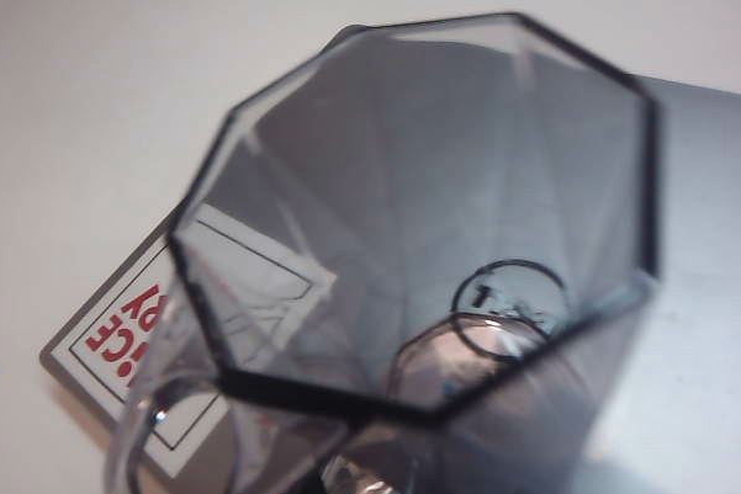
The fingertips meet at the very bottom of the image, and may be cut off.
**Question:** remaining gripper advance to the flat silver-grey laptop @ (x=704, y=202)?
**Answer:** 4.3 in.

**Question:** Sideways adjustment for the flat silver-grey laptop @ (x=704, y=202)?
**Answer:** 4.8 in to the right.

